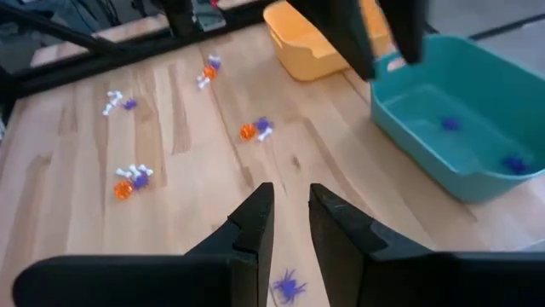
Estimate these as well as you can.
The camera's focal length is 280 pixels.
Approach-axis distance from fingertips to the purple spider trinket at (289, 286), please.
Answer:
12 centimeters.
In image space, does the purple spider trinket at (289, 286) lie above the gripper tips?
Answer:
No.
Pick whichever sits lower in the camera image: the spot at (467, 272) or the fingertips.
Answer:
The spot at (467, 272).
